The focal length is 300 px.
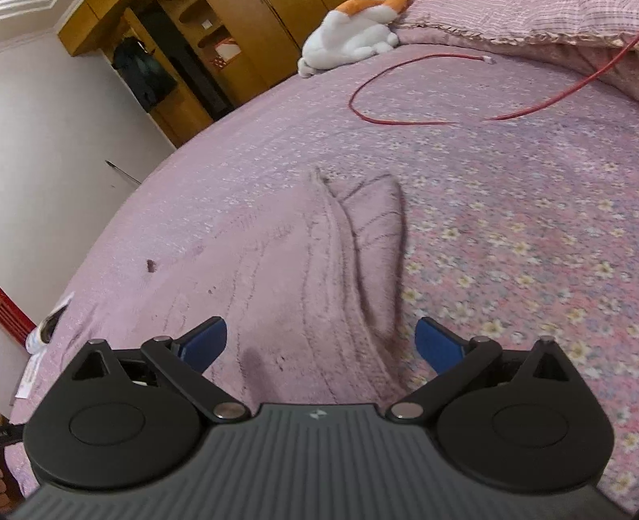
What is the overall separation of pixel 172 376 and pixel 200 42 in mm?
3385

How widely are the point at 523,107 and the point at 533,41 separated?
15.1 cm

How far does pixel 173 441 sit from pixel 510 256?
0.17 m

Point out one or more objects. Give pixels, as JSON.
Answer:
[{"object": "thin red cable", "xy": [400, 122]}]

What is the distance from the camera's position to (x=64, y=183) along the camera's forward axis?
1.74 meters

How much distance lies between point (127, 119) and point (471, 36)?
3.41 meters

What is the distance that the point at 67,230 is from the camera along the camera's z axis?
170.3cm

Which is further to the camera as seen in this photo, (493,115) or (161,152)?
(161,152)

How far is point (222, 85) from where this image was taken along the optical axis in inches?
103.58

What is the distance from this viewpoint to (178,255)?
380 millimetres

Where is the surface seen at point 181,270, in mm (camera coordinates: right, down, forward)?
(-165, 13, 336)

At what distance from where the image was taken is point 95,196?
201.6 cm

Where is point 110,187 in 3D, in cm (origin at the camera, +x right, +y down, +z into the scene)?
(-188.4, -63.8, 219.2)

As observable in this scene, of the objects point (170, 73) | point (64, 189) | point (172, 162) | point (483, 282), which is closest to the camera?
point (483, 282)

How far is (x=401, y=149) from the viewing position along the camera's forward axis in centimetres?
27.6

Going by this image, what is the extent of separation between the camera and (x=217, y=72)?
8.343 ft

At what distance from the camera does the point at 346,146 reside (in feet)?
1.11

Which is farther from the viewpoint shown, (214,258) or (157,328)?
(214,258)
